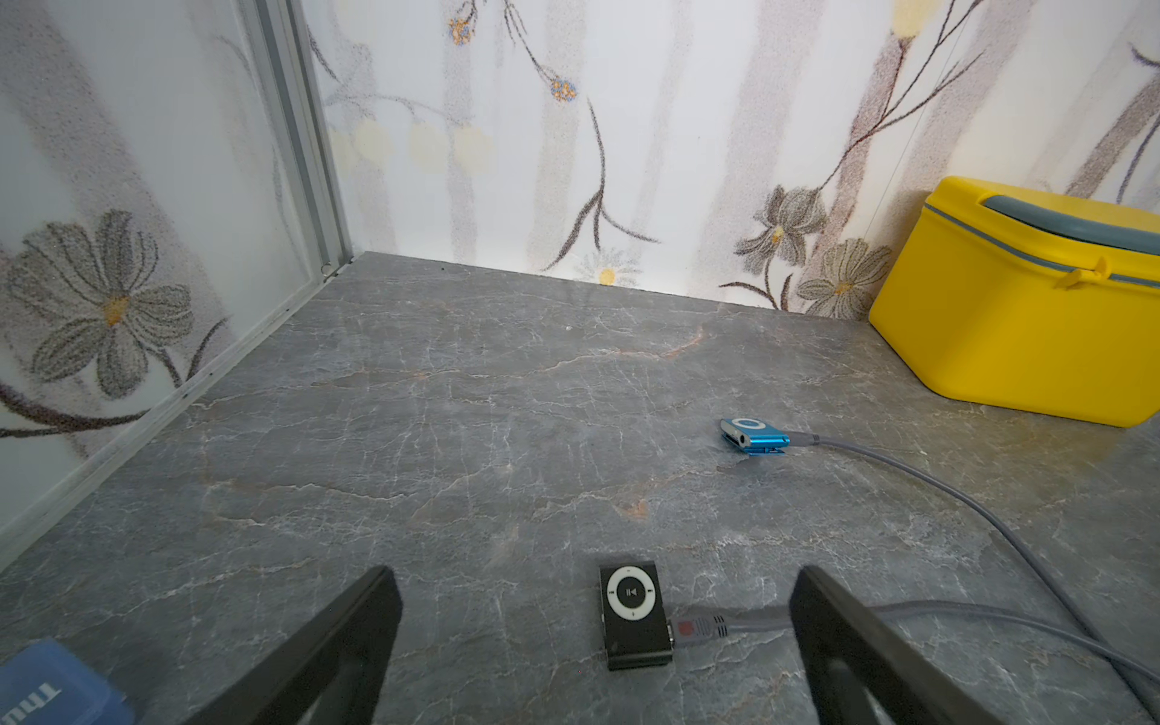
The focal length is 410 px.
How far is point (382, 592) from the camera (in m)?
0.10
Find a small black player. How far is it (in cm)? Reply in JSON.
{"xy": [638, 640], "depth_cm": 17.5}
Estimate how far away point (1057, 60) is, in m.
0.38
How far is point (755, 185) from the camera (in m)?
0.43
